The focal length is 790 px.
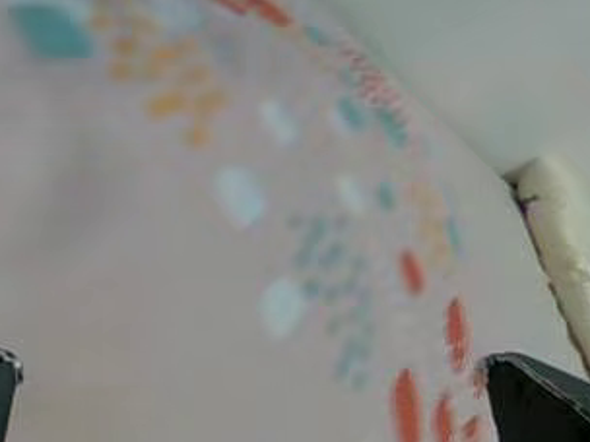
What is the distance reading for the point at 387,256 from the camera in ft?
0.988

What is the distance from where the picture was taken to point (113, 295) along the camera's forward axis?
0.536 feet

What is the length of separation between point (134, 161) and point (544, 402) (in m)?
0.117

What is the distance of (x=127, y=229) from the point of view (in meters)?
0.174

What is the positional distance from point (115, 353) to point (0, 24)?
0.076 meters

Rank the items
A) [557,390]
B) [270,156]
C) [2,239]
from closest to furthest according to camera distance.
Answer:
1. [557,390]
2. [2,239]
3. [270,156]

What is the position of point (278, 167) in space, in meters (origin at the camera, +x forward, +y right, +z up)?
(0.260, -0.006, 0.017)

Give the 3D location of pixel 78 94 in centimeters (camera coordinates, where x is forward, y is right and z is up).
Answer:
(18.0, -5.0, 2.9)

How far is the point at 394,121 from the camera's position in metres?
0.404

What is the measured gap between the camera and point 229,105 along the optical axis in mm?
251

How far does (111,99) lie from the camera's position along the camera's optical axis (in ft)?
0.631

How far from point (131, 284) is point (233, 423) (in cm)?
4.3

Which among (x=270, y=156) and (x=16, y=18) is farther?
(x=270, y=156)

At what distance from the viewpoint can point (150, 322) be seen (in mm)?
170

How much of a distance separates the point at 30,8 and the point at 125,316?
7.8 centimetres

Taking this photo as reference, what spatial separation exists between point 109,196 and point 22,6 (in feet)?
0.168

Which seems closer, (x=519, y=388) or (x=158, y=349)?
(x=519, y=388)

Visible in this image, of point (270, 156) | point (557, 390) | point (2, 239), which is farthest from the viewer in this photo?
point (270, 156)

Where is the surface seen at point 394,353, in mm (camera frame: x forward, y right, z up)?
(278, 34, -46)

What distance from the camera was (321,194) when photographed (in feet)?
0.914

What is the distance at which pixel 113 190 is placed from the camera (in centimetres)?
17.6

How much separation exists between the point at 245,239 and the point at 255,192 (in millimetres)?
23
